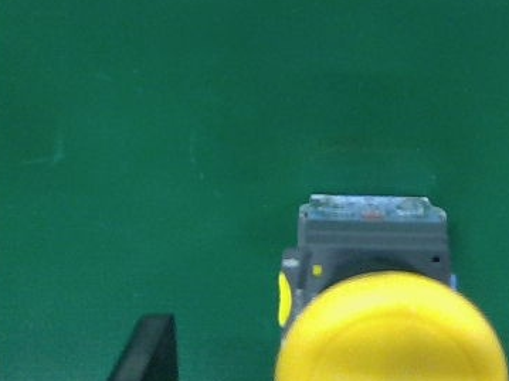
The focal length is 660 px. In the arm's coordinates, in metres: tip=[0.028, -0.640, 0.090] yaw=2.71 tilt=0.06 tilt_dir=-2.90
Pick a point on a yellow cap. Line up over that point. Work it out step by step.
Yellow cap: pixel (390, 354)
Going straight down, the gripper lands at: (354, 330)
Gap right in the picture ≈ 0.004 m
Gap up in the picture ≈ 0.007 m, ignoring height (the point only appears below the landing spot because of the viewpoint)
Picture right, in the arm's axes = (cos(yaw), sin(yaw)) = (cos(2.71), sin(2.71)) = (-0.908, 0.418)
Picture up, in the arm's axes = (-sin(yaw), cos(yaw)) = (-0.418, -0.908)
Move = gap right * picture right + gap up * picture up = 0.004 * (-0.908, 0.418) + 0.007 * (-0.418, -0.908) = (-0.007, -0.005) m
Target = tip + move = (0.028, -0.640) + (-0.007, -0.005) = (0.021, -0.645) m
Distance to move = sqrt((-0.007)^2 + (-0.005)^2) = 0.009 m
Lined up before the move (within 0.02 m)? 0.009 < 0.02, so yes
